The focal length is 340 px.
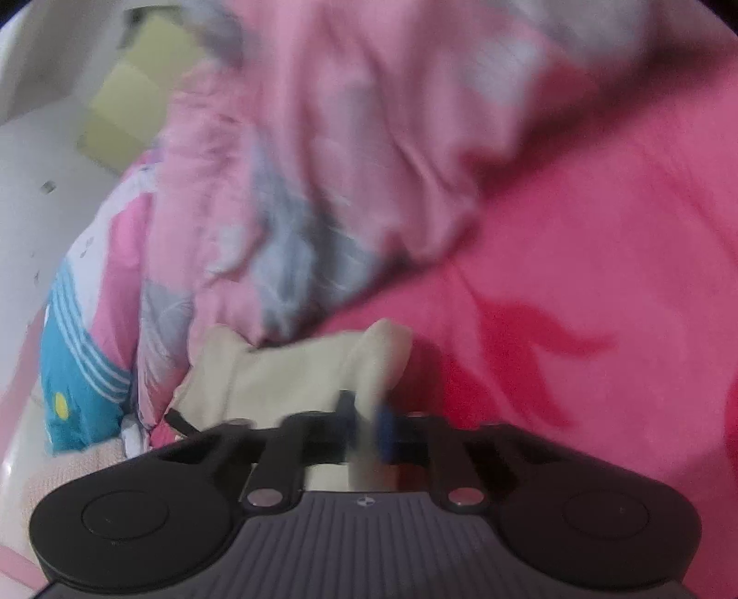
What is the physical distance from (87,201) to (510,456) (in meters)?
2.154

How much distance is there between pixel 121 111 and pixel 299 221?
6.943ft

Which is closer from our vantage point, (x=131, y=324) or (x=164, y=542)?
(x=164, y=542)

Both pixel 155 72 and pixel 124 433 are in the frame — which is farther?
pixel 155 72

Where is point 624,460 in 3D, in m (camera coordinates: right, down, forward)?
(0.093, 0.052, 0.091)

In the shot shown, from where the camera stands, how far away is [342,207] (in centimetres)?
20.5

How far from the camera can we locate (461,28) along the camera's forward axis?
138mm

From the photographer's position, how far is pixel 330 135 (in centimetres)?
18.6

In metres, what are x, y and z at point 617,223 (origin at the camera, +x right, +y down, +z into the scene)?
(0.130, -0.048, 0.140)

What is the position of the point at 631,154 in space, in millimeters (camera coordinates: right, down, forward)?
(162, -100, 147)

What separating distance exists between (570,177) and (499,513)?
0.202m

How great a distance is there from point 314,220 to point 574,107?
182mm

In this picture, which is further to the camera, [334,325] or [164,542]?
[334,325]

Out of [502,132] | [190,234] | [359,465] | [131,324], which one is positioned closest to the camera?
[359,465]

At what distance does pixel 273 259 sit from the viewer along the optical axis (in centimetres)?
27.1

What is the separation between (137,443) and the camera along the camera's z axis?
1.575 feet

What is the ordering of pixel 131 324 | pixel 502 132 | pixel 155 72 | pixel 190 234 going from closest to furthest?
pixel 502 132
pixel 190 234
pixel 131 324
pixel 155 72

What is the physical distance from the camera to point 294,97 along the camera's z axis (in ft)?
0.611

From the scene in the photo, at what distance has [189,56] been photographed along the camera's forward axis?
4.169ft

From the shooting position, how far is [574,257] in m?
0.151

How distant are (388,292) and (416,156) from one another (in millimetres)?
91

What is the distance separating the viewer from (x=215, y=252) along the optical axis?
34.0cm

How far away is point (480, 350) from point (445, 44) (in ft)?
0.568
